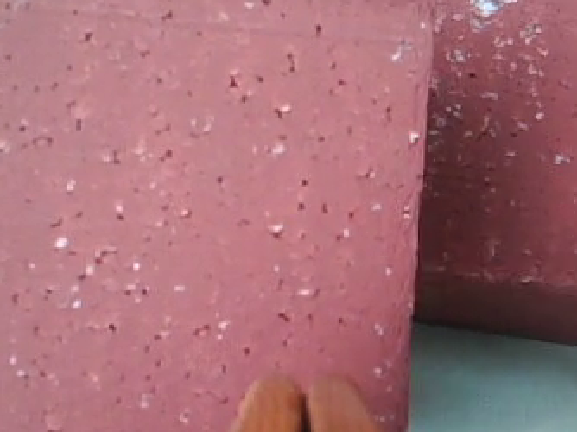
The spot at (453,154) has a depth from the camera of 0.24 m.
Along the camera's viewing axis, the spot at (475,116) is 0.25 m out.
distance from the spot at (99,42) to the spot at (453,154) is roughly 0.11 m
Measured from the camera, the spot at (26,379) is 0.16 m away.
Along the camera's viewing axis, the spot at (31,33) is 0.17 m out.
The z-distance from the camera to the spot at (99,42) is 0.17 m.
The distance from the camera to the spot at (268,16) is 0.17 m.
